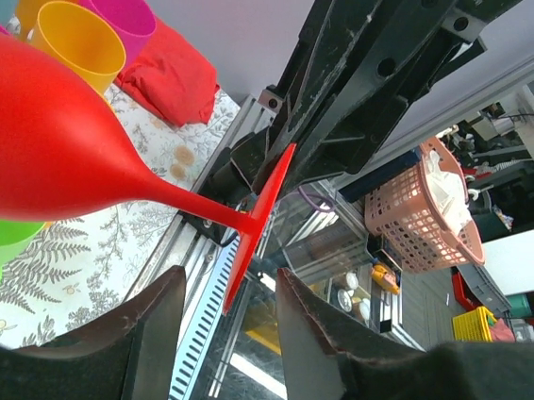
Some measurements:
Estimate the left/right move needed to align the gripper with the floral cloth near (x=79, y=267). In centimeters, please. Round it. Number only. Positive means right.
-17

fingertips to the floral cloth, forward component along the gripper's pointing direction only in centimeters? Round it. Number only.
15

